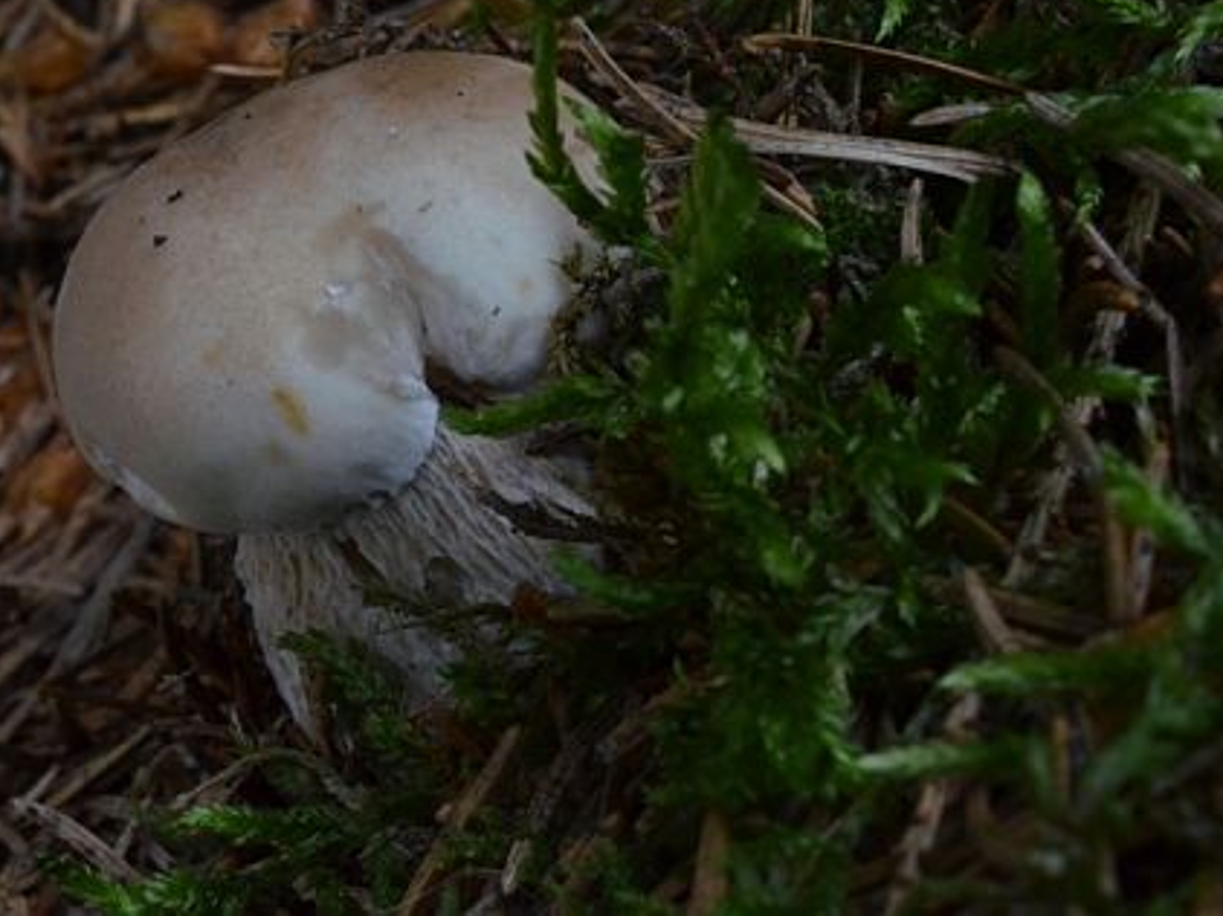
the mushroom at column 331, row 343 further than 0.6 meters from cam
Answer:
No.
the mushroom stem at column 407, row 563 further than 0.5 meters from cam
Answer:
No.
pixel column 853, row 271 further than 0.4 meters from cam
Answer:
No.
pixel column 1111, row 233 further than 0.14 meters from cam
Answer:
Yes.
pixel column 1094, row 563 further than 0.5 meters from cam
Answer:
No.
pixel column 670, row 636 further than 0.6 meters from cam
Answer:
No.
